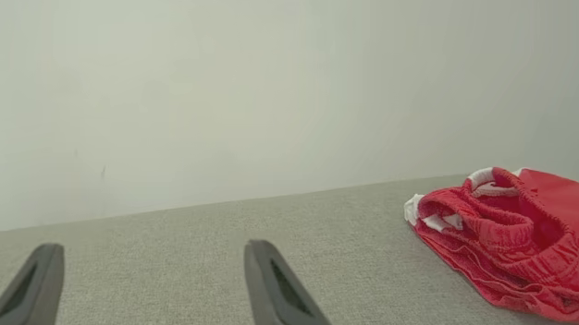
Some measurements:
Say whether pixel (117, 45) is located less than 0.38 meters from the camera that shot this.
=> No
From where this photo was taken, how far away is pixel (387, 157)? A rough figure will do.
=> It's roughly 70 centimeters from the lens.
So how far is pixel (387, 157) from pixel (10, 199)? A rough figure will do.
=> About 56 centimeters apart.
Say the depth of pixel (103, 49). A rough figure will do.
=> I'd say 59 centimeters.
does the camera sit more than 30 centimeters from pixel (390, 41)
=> Yes
